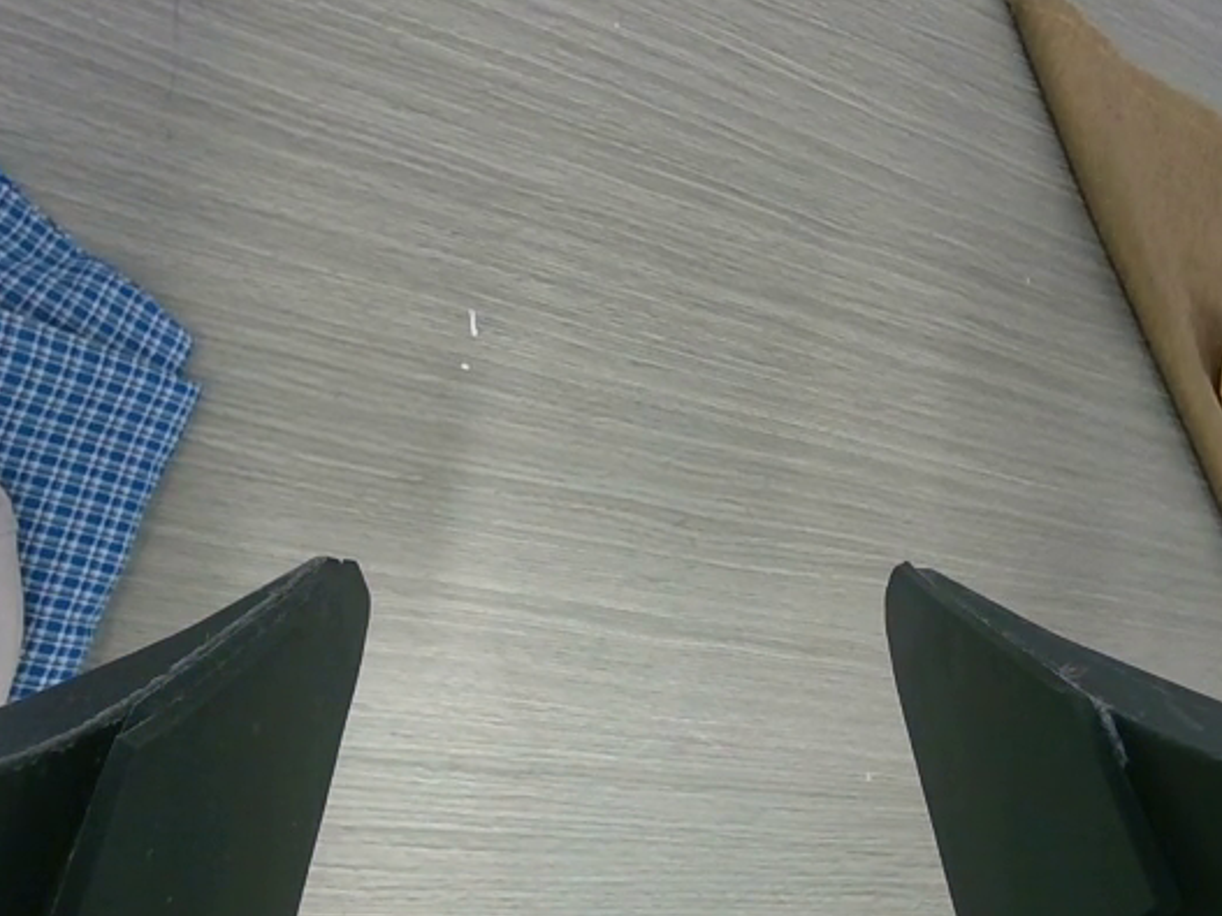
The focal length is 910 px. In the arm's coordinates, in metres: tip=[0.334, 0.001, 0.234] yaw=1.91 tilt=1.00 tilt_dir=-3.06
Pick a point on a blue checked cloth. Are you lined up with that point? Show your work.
Blue checked cloth: pixel (52, 381)
Where the gripper would land, going straight down: (415, 550)
Error right in the picture ≈ -0.120 m
Error up in the picture ≈ 0.055 m
Picture right, in the arm's axes = (cos(yaw), sin(yaw)) = (cos(1.91), sin(1.91)) = (-0.333, 0.943)
Picture up, in the arm's axes = (-sin(yaw), cos(yaw)) = (-0.943, -0.333)
Move = error right × picture right + error up × picture up = -0.120 × (-0.333, 0.943) + 0.055 × (-0.943, -0.333) = (-0.012, -0.131) m
Goal = tip + move = (0.334, 0.001) + (-0.012, -0.131) = (0.322, -0.130) m
Length of the move = √((-0.012)² + (-0.131)²) = 0.132 m
Lined up (within 0.02 m)? 0.132 ≥ 0.02, so no
